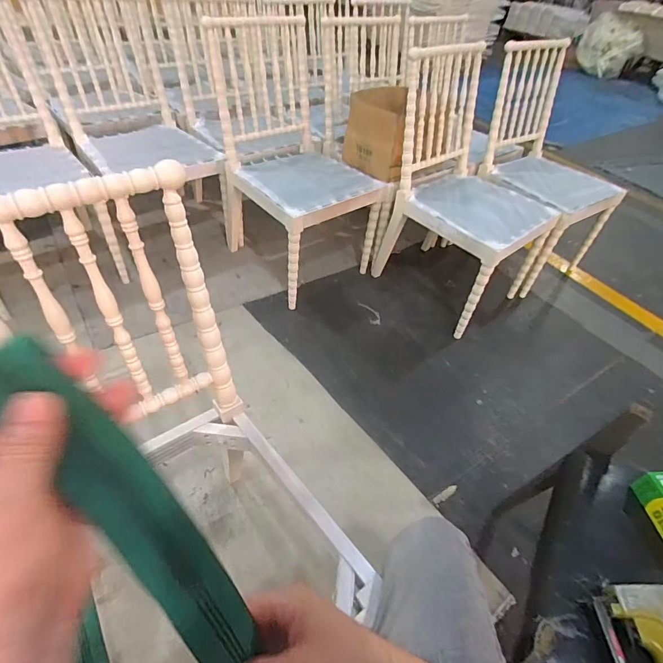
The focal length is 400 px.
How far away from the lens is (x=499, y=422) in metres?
1.333

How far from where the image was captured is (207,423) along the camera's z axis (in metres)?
0.783

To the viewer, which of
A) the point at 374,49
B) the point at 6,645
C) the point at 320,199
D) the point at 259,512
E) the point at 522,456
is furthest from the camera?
the point at 374,49

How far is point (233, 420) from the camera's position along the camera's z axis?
2.603 ft

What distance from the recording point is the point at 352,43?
1817mm

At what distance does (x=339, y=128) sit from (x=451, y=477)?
1454mm

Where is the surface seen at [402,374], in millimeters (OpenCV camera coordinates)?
(262, 160, 1486)

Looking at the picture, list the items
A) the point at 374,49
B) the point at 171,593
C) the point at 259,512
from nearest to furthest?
the point at 171,593
the point at 259,512
the point at 374,49

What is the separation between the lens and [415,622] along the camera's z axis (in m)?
0.495

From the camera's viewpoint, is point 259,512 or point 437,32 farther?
point 437,32

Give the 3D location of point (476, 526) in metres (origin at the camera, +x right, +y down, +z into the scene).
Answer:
(0.385, 0.519, 1.069)

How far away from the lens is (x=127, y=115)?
175.5 cm

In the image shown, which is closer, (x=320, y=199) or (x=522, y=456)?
(x=522, y=456)

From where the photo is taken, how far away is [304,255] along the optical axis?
6.350ft

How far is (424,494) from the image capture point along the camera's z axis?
1136mm

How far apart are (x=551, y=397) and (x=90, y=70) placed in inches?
82.78

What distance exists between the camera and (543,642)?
548 mm

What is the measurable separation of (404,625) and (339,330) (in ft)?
3.819

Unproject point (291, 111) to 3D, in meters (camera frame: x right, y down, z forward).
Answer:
(-0.160, -0.875, 1.595)

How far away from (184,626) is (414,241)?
1.808 m

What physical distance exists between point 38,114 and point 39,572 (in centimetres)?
190.2

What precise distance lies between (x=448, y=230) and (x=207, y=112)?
127.5 cm

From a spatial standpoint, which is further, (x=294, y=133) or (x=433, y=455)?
(x=294, y=133)
